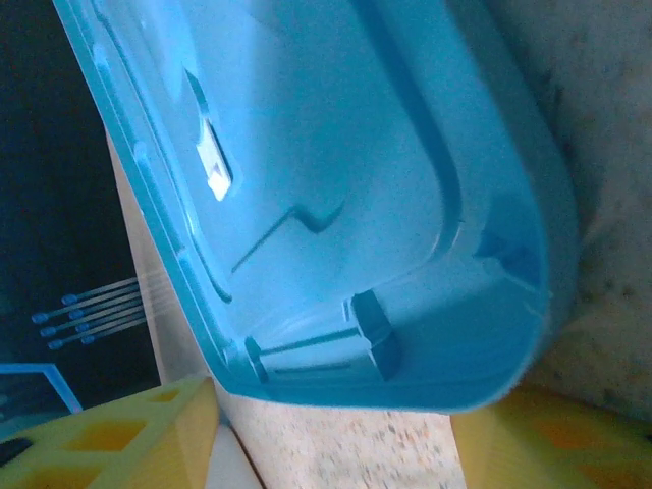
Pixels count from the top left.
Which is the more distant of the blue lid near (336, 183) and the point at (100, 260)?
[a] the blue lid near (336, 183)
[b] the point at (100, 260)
[b]
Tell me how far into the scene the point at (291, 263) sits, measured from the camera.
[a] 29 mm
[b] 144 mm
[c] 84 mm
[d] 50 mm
[b]
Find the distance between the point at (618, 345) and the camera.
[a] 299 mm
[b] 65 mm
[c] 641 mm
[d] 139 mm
[b]
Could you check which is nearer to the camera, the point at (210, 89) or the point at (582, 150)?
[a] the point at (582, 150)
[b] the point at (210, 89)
[a]
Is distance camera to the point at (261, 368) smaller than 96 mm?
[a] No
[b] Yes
[a]
